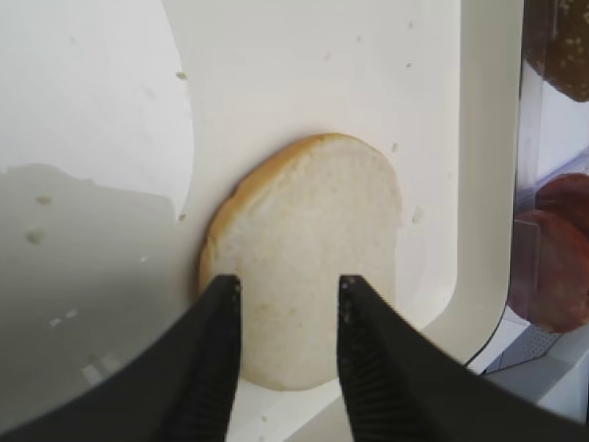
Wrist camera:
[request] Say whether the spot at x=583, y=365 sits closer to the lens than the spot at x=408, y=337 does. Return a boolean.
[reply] False
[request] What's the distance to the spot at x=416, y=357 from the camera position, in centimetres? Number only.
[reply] 8.0
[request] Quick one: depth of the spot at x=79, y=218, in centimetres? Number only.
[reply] 12.2
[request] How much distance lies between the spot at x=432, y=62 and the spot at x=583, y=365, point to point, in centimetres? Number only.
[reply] 30.0
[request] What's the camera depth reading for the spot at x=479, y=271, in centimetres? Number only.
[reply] 25.6
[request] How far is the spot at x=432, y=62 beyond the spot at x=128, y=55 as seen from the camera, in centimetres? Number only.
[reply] 8.6
